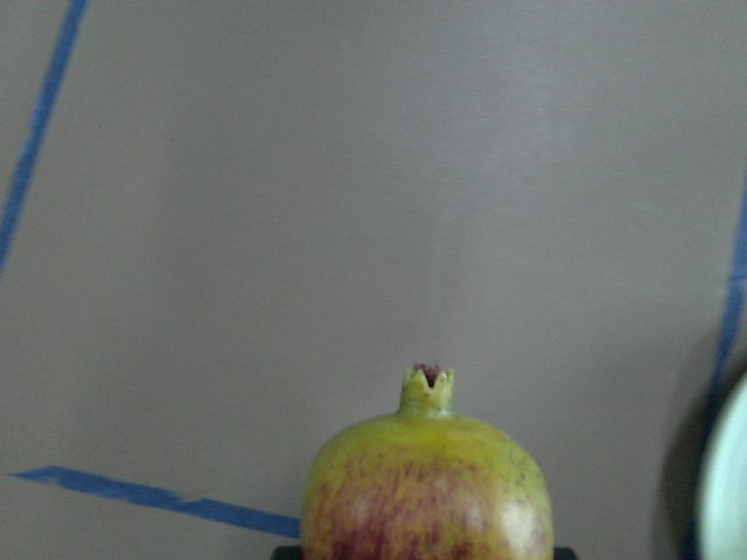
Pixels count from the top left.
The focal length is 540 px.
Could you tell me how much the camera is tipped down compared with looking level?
84 deg
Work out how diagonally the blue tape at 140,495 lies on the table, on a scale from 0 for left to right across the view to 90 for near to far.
12 deg
